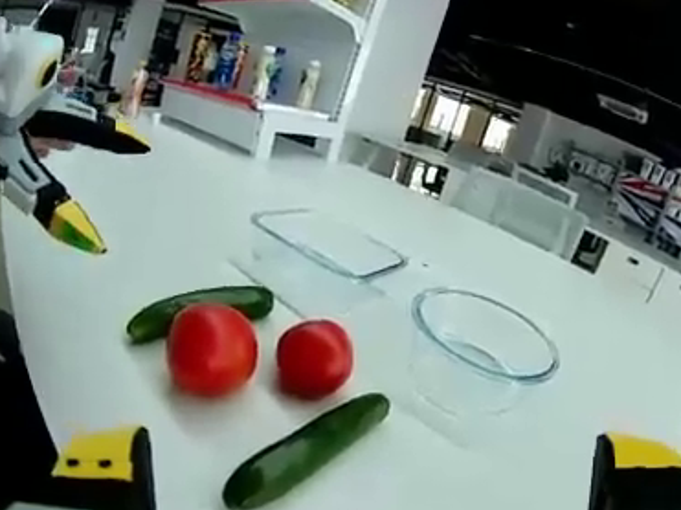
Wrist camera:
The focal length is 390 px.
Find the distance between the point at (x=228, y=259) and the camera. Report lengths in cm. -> 50.5 cm
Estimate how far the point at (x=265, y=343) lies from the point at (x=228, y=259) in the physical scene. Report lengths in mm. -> 176 mm
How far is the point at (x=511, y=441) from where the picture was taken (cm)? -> 30.9 cm
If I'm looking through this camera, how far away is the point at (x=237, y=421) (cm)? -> 27.1 cm
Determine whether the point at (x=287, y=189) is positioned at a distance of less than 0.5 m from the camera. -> no
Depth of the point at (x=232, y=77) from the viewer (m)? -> 1.210 m
